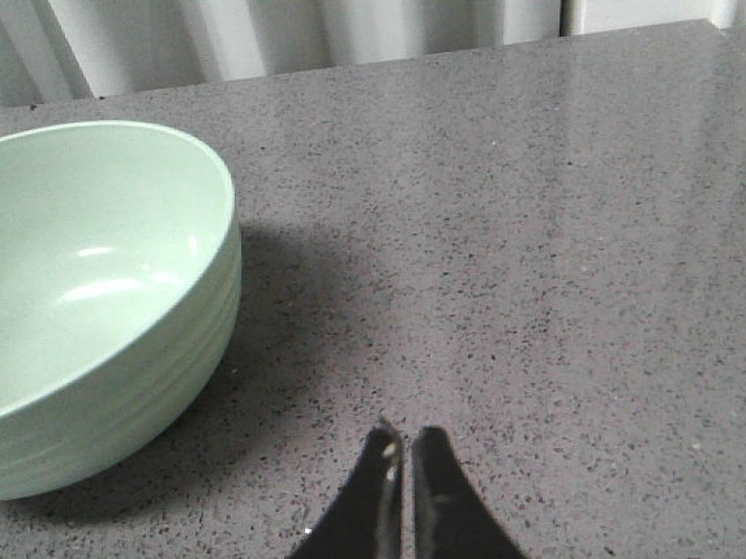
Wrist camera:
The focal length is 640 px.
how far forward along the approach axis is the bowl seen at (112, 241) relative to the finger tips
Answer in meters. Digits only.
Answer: 0.248
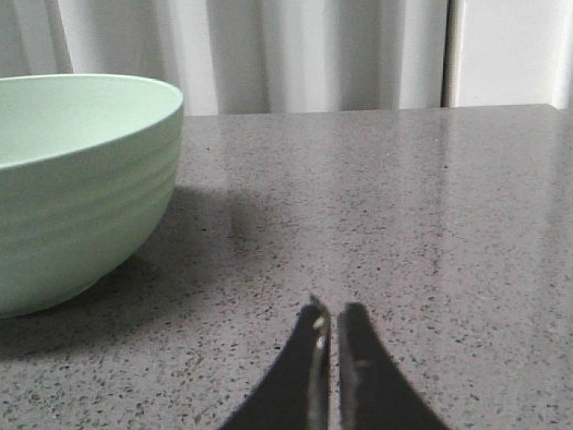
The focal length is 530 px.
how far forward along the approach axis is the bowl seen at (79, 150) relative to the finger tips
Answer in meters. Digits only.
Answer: 0.112
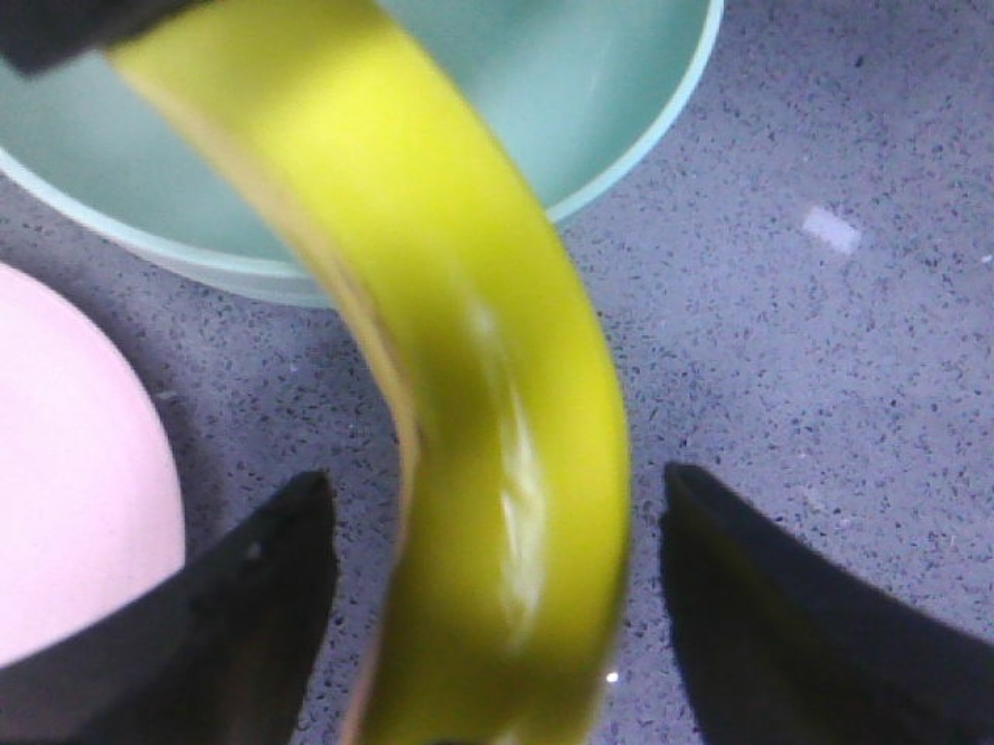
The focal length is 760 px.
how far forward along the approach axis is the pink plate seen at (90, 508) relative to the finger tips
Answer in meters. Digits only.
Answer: 0.089
